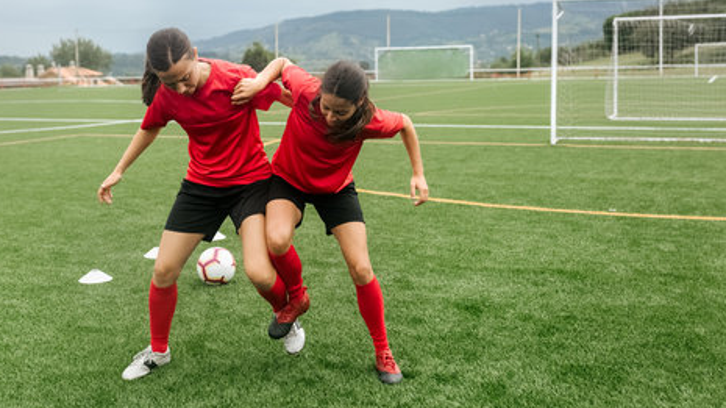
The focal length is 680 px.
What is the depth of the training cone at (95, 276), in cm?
494.9
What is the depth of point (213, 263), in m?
4.871
